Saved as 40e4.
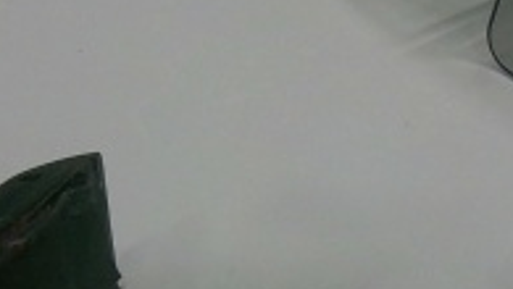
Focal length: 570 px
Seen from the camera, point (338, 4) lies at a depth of 24.1 cm.
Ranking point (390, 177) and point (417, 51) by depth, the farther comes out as point (417, 51).
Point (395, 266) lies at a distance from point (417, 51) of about 10.3 cm.
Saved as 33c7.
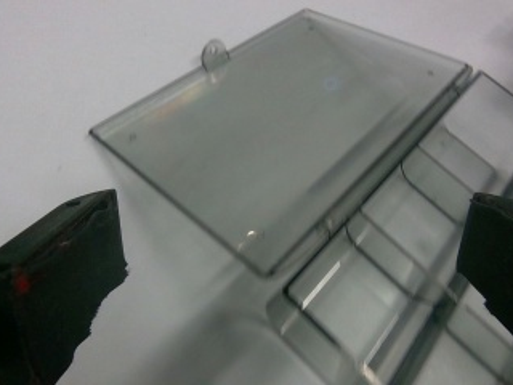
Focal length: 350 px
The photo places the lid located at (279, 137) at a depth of 20.7 cm.
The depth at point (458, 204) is 20.9 cm.
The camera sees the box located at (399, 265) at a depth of 18.3 cm.
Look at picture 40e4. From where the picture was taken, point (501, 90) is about 20.1 cm away.
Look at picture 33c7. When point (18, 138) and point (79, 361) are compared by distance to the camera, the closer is point (79, 361).
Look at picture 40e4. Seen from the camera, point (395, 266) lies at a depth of 14.5 cm.
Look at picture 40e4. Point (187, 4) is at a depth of 23.5 cm.
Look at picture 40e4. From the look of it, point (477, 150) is 17.7 cm from the camera.
